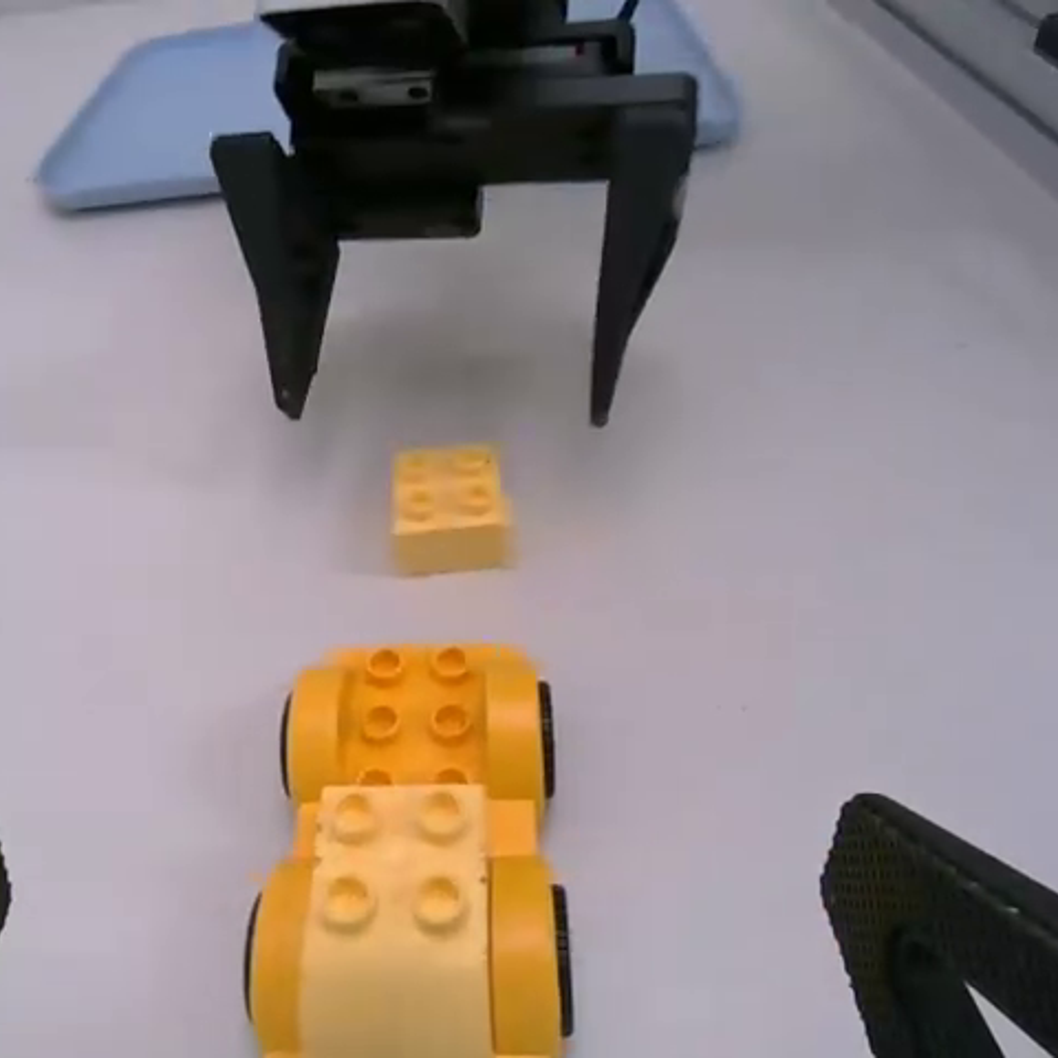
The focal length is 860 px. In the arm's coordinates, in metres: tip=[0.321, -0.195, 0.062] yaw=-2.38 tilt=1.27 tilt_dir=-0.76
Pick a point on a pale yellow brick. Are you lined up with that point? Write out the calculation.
Pale yellow brick: pixel (395, 926)
Spot straight below the gripper: (486, 1034)
Offset right in the image ≈ -0.015 m
Offset up in the image ≈ 0.017 m
Image right, in the arm's axes = (cos(yaw), sin(yaw)) = (cos(-2.38), sin(-2.38)) = (-0.724, -0.690)
Image up, in the arm's axes = (-sin(yaw), cos(yaw)) = (0.690, -0.724)
Move = offset right · image right + offset up · image up = -0.015 · (-0.724, -0.690) + 0.017 · (0.690, -0.724) = (0.023, -0.002) m
New position = tip + move = (0.321, -0.195) + (0.023, -0.002) = (0.344, -0.197) m
Length of the move = √(0.023² + (-0.002)²) = 0.023 m
Lined up (within 0.02 m)? 0.023 ≥ 0.02, so no
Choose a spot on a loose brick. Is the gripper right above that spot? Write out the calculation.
Loose brick: pixel (448, 512)
Spot straight below the gripper: (486, 1034)
Offset right in the image ≈ -0.003 m
Offset up in the image ≈ 0.140 m
Image right, in the arm's axes = (cos(yaw), sin(yaw)) = (cos(-2.38), sin(-2.38)) = (-0.724, -0.690)
Image up, in the arm's axes = (-sin(yaw), cos(yaw)) = (0.690, -0.724)
Move = offset right · image right + offset up · image up = -0.003 · (-0.724, -0.690) + 0.140 · (0.690, -0.724) = (0.099, -0.099) m
New position = tip + move = (0.321, -0.195) + (0.099, -0.099) = (0.420, -0.294) m
Length of the move = √(0.099² + (-0.099)²) = 0.140 m
Lined up (within 0.02 m)? 0.140 ≥ 0.02, so no
